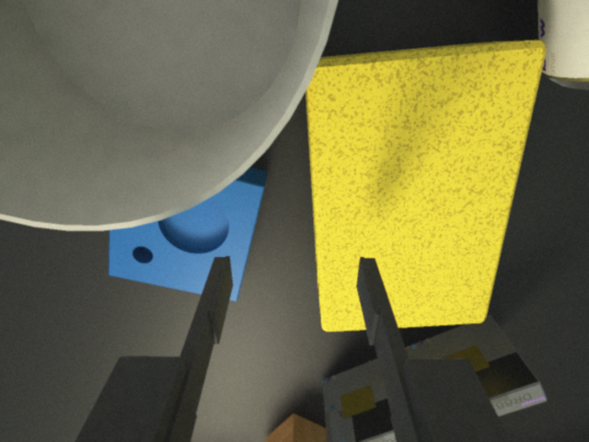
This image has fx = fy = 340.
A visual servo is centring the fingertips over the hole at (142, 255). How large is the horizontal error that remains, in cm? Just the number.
7
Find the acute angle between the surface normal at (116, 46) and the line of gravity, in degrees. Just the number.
0
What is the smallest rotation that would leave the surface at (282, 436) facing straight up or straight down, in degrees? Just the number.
90
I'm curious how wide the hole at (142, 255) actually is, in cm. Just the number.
1
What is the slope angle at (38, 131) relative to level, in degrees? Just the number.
87
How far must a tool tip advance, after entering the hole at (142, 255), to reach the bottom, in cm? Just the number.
1
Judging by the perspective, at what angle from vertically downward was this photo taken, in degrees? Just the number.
27
